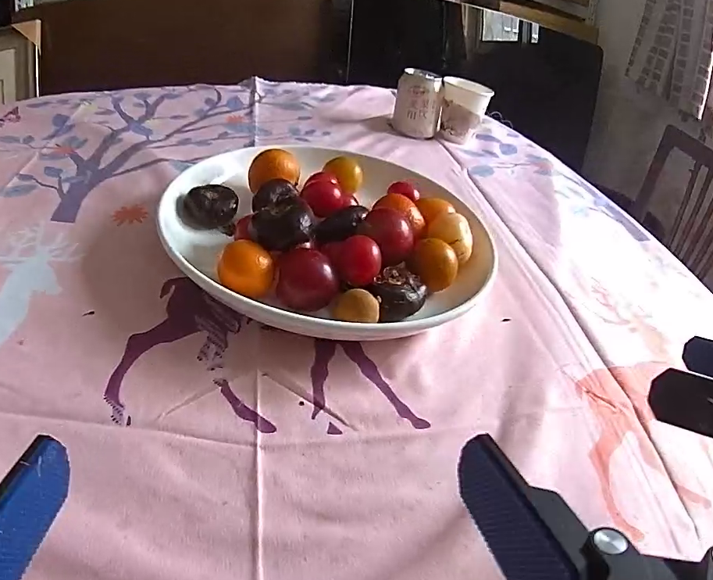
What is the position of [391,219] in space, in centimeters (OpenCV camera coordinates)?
(2.4, -4.7, 32.1)

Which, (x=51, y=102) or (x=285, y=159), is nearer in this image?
(x=285, y=159)

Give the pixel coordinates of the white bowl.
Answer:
(464, 293)

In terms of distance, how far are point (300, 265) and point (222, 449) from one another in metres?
0.119

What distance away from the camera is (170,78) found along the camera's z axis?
116.8 centimetres

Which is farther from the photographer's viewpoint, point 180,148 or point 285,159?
point 180,148

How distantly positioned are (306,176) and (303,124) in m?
0.208

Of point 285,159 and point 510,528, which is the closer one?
point 510,528

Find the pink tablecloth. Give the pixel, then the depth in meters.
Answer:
(269, 575), 0.173 meters

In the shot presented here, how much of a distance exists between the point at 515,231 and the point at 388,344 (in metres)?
0.235

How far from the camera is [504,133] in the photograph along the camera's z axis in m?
0.725

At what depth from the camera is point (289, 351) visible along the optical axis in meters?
0.285

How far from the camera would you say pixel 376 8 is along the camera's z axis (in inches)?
46.34

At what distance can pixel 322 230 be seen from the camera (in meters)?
0.350

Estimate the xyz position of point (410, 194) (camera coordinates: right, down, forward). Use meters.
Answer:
(0.048, -0.082, 0.411)

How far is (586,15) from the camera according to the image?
1482mm

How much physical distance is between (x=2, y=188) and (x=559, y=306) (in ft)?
1.740

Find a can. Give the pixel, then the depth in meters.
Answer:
[418, 104], 0.626 meters

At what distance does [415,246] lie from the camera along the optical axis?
337 millimetres

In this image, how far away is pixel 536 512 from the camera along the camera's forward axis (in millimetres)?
81
